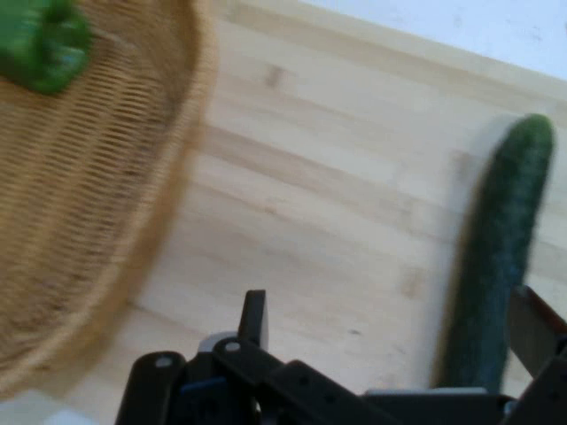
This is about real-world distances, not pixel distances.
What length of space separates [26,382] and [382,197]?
9.39 inches

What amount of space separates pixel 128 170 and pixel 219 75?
10.5 centimetres

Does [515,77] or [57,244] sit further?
[515,77]

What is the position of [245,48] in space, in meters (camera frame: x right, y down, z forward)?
(-0.030, -0.129, 0.423)

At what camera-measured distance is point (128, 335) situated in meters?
0.332

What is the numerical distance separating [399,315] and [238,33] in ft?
0.827

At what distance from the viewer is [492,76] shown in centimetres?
40.7

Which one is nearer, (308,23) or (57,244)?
(57,244)

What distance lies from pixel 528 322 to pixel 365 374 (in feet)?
0.589

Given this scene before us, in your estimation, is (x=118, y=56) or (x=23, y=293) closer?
(x=23, y=293)

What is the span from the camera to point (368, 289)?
341 mm

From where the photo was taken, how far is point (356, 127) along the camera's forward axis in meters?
0.392

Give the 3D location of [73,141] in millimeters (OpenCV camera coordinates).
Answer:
(-147, -49, 377)

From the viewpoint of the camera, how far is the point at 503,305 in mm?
303

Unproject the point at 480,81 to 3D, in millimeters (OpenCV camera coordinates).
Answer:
(147, -98, 405)

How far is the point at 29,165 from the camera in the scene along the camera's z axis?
14.62 inches

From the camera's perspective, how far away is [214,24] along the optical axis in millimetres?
433

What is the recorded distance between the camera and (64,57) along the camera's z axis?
0.372 m

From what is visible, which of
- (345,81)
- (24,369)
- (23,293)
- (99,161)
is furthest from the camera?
(345,81)

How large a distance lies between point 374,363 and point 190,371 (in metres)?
0.219

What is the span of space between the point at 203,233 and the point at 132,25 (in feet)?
0.553

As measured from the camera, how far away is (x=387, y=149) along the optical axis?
1.258ft

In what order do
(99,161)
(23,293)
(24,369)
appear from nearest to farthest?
(24,369) → (23,293) → (99,161)
